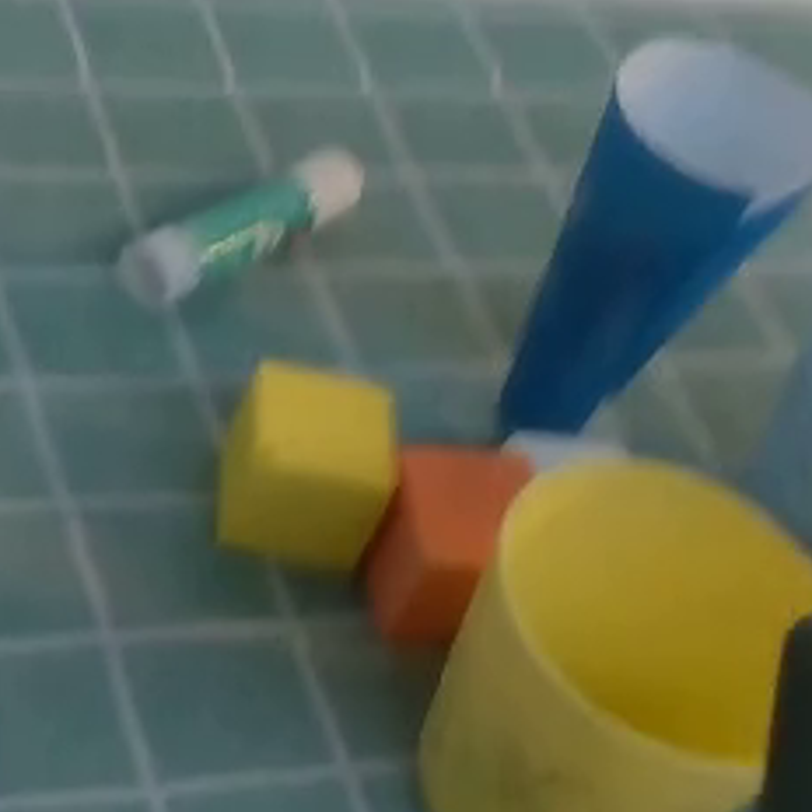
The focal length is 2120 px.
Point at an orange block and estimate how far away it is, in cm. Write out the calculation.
Position in the image: (439, 540)
Edge pixels: (408, 642), (469, 448)
Apparent size = √((469 - 408)² + (642 - 448)²) = 203 px
Physical size ≈ 5.0 cm
Depth = focal length · physical size / apparent size = 2120 · 5.0 / 203 = 52.2 cm
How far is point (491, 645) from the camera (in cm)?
45.9
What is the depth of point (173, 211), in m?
0.640
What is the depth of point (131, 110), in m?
0.672
